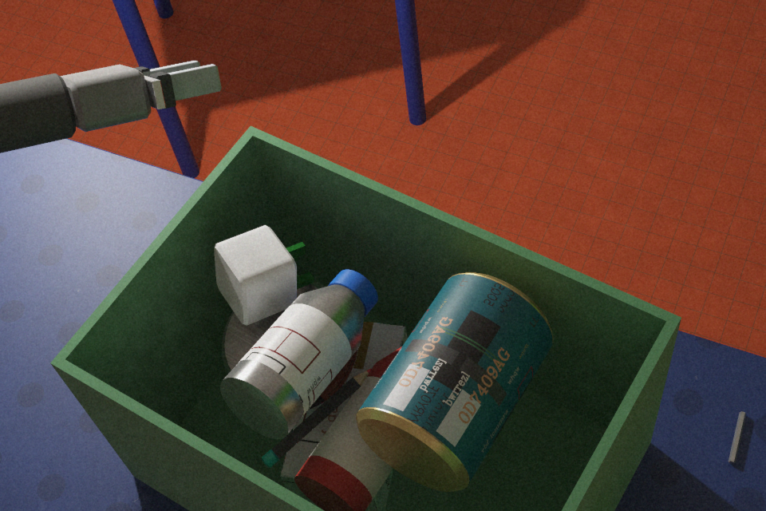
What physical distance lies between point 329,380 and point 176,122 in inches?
44.03

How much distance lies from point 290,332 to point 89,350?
0.403 feet

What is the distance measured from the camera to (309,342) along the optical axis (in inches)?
25.26

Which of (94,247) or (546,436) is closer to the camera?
(546,436)

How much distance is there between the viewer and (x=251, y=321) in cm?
69.9

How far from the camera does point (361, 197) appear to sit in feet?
2.324

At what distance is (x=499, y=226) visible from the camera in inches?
66.87

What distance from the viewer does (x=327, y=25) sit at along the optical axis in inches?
77.58

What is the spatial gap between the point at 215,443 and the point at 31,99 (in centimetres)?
26.8

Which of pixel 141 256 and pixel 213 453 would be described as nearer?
pixel 213 453

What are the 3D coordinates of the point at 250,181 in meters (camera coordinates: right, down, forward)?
(-0.088, -0.049, 0.748)

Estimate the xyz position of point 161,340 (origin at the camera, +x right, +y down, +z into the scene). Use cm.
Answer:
(-14.5, 5.6, 73.1)

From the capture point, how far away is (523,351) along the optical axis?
2.080 feet

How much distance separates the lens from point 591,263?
64.79 inches

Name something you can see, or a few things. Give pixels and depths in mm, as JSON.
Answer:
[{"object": "pencil", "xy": [314, 419], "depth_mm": 680}, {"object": "plug", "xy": [258, 274], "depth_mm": 678}]

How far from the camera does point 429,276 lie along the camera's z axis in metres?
0.740

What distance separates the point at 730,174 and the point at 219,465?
1.288m

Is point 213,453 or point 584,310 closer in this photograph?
point 213,453
